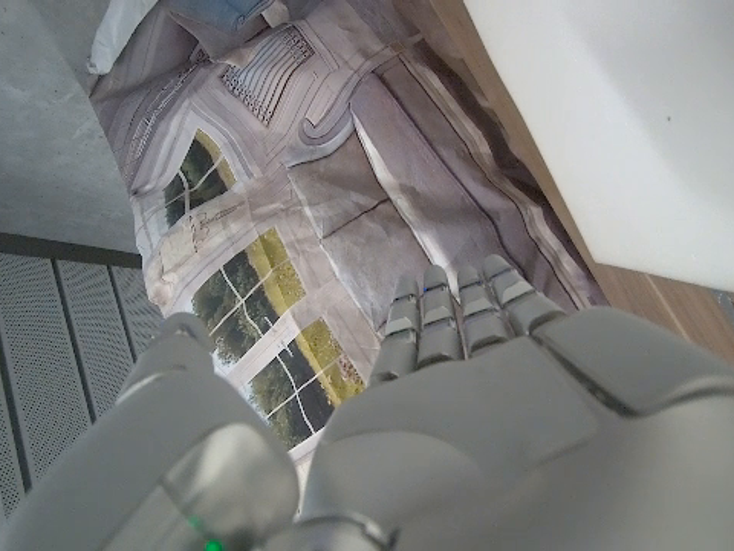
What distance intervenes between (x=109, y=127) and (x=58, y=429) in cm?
88.0

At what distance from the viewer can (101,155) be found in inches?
48.86

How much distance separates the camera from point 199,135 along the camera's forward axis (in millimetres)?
845

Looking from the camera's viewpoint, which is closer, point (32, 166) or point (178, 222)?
point (178, 222)

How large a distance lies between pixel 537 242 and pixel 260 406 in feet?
1.934

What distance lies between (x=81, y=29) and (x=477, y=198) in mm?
1046

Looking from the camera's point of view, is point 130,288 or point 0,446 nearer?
point 0,446

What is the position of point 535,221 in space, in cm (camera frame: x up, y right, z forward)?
(8.7, 29.8, 57.4)

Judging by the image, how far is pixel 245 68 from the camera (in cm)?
75.1

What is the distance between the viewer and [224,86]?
78.2 centimetres

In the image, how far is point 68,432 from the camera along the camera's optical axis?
1.181m

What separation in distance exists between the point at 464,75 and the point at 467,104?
0.055 meters

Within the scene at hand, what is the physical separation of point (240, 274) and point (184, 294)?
14.1cm

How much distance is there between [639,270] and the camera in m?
0.321

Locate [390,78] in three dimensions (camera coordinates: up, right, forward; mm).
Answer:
(332, 47, 635)

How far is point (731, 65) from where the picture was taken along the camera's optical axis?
0.144m

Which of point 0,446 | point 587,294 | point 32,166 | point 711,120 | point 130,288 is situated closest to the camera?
point 711,120

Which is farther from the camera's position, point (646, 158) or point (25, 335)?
point (25, 335)

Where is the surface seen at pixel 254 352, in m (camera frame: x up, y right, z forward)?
(-0.137, -0.211, 0.672)

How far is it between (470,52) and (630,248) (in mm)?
419

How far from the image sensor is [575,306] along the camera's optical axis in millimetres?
525

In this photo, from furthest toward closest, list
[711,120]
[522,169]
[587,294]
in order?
1. [522,169]
2. [587,294]
3. [711,120]

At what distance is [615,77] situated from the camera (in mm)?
226
